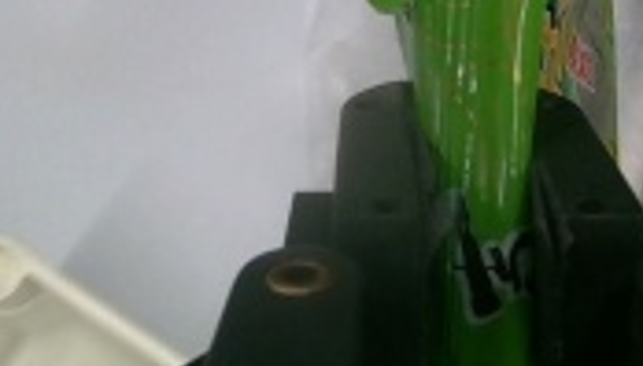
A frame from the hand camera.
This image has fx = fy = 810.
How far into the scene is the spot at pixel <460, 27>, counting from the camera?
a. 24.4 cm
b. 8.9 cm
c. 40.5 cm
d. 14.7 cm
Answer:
b
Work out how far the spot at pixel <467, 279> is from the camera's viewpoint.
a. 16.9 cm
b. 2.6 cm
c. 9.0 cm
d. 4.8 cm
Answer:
c
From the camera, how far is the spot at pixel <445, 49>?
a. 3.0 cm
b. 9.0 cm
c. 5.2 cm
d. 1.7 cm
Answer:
b
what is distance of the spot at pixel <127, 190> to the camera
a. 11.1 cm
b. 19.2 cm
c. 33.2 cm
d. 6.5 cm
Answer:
c
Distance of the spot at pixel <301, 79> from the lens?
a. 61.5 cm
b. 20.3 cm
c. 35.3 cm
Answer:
c
